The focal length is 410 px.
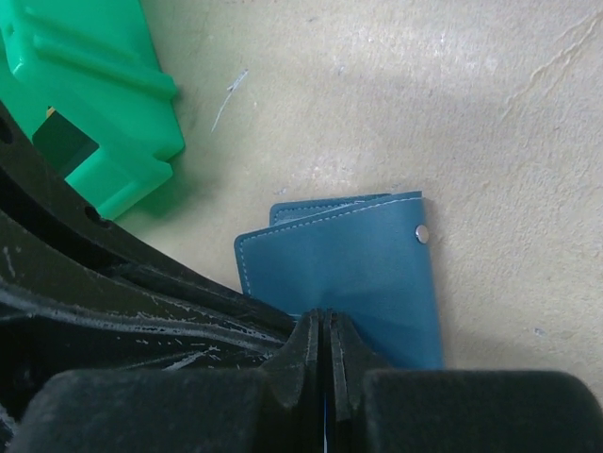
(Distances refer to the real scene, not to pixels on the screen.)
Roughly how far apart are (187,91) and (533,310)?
7.73 inches

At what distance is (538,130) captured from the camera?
0.427 ft

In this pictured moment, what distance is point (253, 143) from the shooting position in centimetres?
19.9

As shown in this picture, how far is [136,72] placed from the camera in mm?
203

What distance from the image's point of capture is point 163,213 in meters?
0.23

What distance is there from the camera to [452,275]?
145 mm

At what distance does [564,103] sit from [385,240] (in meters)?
0.07

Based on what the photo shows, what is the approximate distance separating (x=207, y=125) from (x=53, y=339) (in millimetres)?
135

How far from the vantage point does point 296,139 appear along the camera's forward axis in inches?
7.31

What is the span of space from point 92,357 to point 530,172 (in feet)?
0.48

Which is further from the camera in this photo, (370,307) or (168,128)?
(168,128)

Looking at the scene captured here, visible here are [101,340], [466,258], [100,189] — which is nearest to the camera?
[101,340]

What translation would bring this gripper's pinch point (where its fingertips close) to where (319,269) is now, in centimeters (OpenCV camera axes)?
(-0.2, -1.2, 1.0)

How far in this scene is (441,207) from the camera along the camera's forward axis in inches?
5.83

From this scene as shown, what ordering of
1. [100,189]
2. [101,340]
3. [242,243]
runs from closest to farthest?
[101,340]
[242,243]
[100,189]

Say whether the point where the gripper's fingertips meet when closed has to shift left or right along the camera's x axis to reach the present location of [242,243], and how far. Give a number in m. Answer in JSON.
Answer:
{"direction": "left", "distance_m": 0.034}

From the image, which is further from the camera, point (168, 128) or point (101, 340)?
point (168, 128)

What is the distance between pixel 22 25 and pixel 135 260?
111 mm

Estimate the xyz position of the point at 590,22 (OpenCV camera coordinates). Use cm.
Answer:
(9.1, -6.5, 12.2)

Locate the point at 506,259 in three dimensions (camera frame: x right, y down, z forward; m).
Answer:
(0.070, 0.011, 0.135)

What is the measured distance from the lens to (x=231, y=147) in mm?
208

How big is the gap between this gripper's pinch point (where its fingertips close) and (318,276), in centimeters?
1.4

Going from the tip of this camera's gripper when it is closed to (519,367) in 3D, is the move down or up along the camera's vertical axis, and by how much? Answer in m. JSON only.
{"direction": "down", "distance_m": 0.021}

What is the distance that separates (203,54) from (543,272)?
191mm

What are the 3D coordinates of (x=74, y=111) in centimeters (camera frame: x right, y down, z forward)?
(-9.2, -4.6, 17.2)

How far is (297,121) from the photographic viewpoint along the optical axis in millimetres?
185

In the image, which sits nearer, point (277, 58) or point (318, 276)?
point (318, 276)
